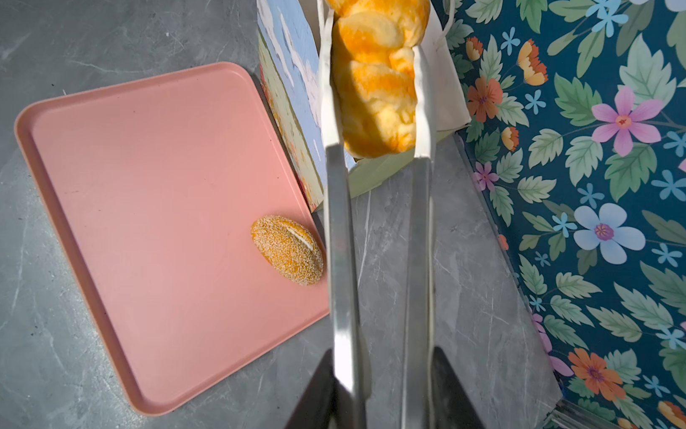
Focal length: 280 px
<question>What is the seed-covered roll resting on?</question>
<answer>The seed-covered roll is on the pink tray.</answer>
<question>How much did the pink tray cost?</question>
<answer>I can't tell from the photo.</answer>
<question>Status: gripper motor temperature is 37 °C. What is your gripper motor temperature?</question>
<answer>My gripper motor temperature is 37 °C.</answer>
<question>Compared with the glazed lattice-topped pastry at pixel (377, 66), is the pink tray at pixel (154, 218) closer to the camera?</question>
<answer>no</answer>
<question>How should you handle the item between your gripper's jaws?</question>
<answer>Hold it with gentle, steady pressure so it is neither crushed nor dropped.</answer>
